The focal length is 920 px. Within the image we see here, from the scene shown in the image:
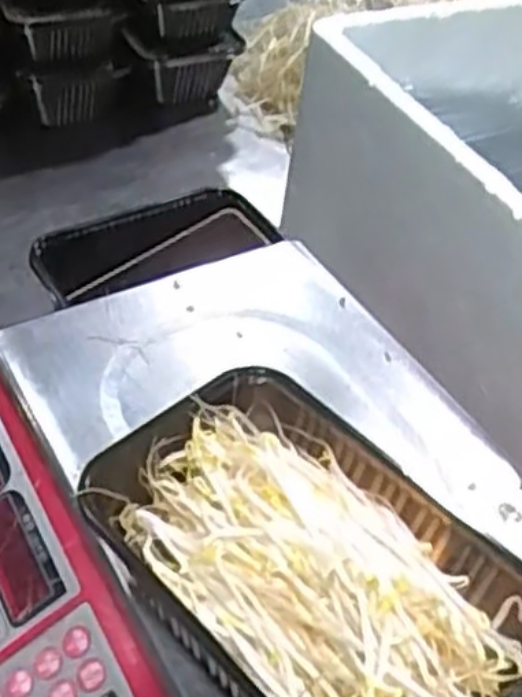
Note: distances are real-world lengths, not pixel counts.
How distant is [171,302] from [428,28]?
31.8 cm

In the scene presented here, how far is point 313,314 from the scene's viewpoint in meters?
0.575

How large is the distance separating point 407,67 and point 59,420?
41.5 centimetres

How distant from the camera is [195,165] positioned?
34.43 inches

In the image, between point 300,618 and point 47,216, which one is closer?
point 300,618

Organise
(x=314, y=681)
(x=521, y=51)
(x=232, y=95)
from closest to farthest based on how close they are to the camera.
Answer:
1. (x=314, y=681)
2. (x=521, y=51)
3. (x=232, y=95)

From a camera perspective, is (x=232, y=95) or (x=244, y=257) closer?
(x=244, y=257)

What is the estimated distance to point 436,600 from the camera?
36.8 cm

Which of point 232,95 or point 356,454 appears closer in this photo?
point 356,454

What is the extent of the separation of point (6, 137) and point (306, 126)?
0.321 m

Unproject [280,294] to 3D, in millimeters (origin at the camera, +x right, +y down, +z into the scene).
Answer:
(11, -34, 583)

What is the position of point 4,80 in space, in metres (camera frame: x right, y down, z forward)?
(-0.236, -0.248, 0.823)

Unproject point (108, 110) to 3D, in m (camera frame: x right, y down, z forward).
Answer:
(-0.151, -0.237, 0.900)

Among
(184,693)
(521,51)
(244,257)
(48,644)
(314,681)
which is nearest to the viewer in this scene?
(314,681)

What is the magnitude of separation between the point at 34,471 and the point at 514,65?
53.1 cm

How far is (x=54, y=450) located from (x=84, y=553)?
0.066 metres

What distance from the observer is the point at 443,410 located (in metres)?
0.535

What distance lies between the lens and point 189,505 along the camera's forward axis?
1.331 feet

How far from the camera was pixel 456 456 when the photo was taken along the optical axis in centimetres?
50.9

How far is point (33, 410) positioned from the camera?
0.524 m

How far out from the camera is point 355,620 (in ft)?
1.152

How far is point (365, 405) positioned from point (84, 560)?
17.5 centimetres

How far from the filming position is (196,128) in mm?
911
